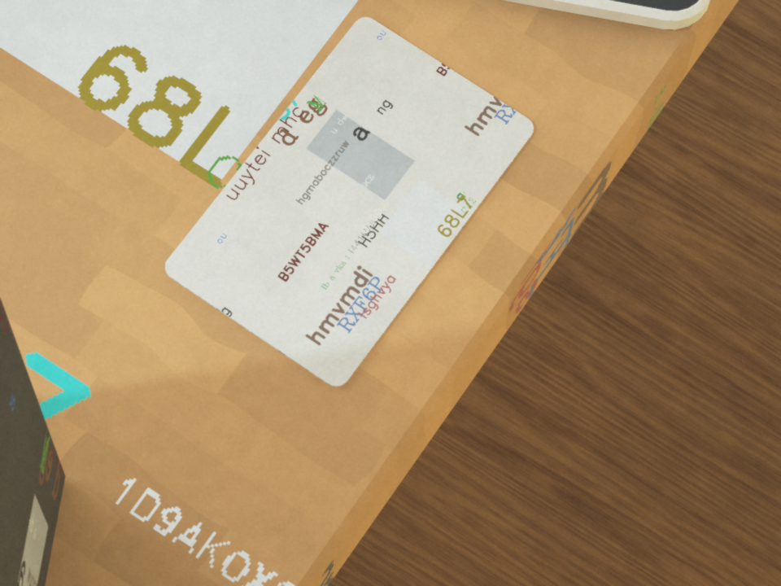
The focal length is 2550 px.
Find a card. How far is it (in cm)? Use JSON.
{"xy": [349, 201], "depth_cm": 63.1}
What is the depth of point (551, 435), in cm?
132.6
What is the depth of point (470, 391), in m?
1.33
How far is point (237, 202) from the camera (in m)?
0.63
